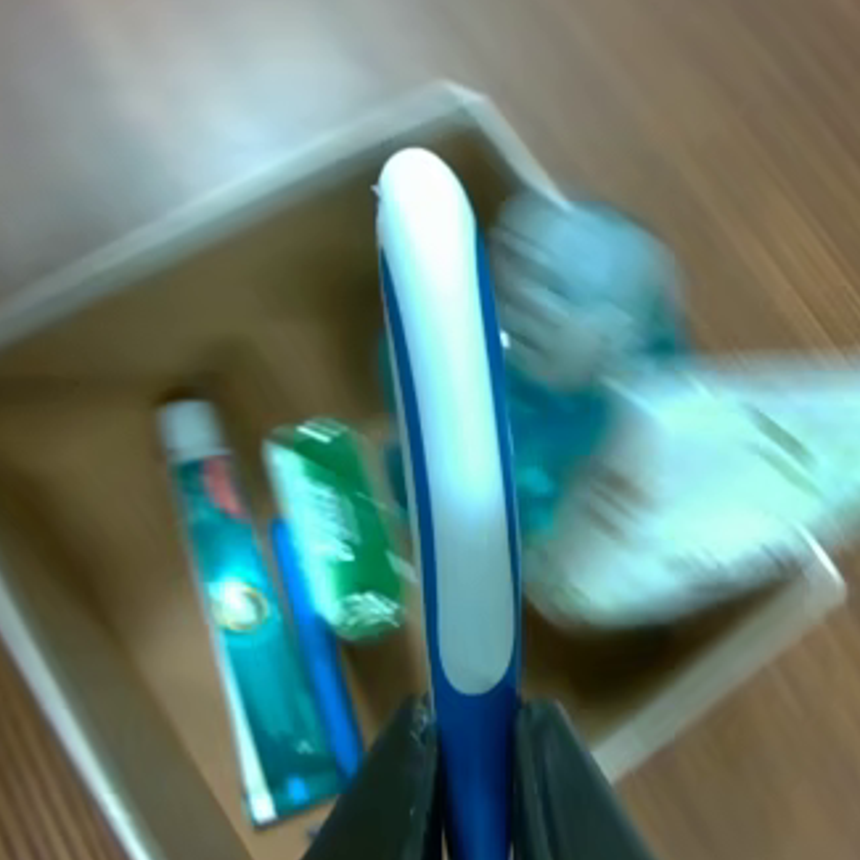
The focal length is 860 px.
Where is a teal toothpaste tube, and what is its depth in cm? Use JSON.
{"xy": [289, 771], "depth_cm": 28.4}
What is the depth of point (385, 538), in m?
0.234
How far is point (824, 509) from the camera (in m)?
0.172
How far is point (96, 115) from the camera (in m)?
0.358
